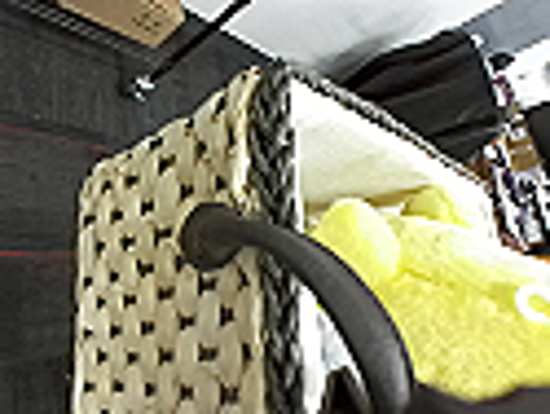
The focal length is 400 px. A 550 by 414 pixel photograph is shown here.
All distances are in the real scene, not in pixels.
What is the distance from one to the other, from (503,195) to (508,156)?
46.7 cm

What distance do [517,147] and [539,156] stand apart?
30.0cm

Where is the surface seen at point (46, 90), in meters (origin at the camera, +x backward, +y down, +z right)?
(-1.130, -0.325, -0.637)

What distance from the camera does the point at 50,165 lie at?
3.538 ft

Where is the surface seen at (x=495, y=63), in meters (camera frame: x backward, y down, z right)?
(-1.897, -0.699, 1.075)

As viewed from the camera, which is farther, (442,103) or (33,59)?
(442,103)

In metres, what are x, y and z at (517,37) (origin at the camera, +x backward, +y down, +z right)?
(-2.013, -0.880, 1.256)

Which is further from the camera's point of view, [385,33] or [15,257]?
[385,33]

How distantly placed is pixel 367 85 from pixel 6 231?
1428 millimetres

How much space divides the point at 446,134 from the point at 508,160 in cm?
83.5

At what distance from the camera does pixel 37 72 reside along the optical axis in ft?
3.690

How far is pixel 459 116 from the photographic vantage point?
1.444m

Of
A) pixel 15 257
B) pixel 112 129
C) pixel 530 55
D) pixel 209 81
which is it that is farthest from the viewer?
pixel 530 55

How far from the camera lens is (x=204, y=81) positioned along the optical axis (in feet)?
5.480

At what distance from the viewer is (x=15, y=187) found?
99.5 cm

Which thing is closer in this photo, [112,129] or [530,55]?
[112,129]

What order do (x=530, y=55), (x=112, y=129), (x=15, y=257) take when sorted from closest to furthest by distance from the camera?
1. (x=15, y=257)
2. (x=112, y=129)
3. (x=530, y=55)

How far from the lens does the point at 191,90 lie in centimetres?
159.1

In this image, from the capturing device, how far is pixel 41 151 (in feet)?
3.512

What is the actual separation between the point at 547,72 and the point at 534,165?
63.4cm

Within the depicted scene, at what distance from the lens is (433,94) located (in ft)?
4.980

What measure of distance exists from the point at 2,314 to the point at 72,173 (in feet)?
1.323

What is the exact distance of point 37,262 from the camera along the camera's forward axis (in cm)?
98.1
